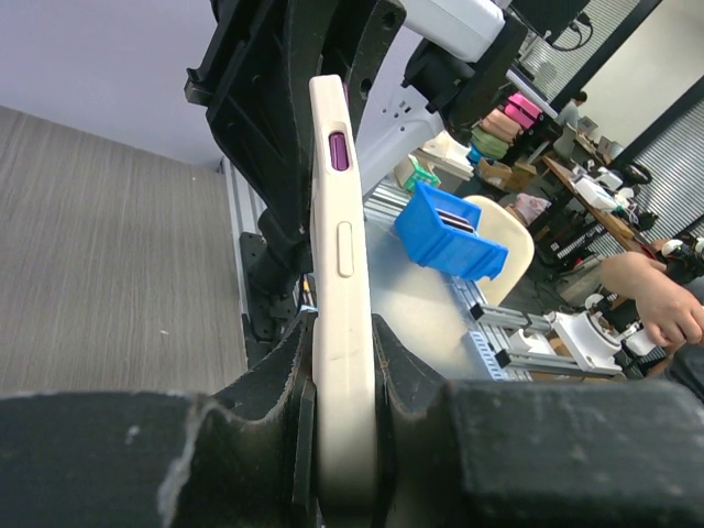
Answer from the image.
In this photo, of the spot at pixel x=144, y=179 and the spot at pixel x=561, y=240, the one closer to the camera is the spot at pixel x=144, y=179.
The depth of the spot at pixel x=601, y=202 minus the depth of the spot at pixel x=50, y=196 comes out to 2108 millimetres.
The spot at pixel x=356, y=114 has a depth from the camera of 225 millimetres.
